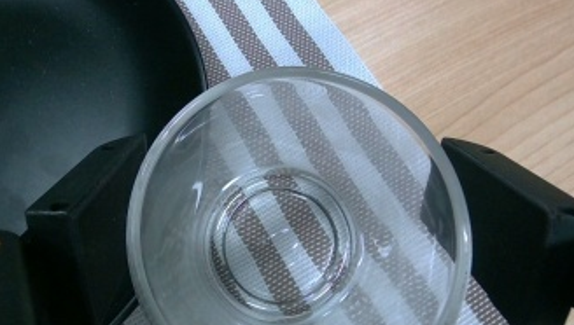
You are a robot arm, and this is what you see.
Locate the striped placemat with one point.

[252, 16]

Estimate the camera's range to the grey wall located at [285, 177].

No grey wall in view, so I can't say.

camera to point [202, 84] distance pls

15.2 cm.

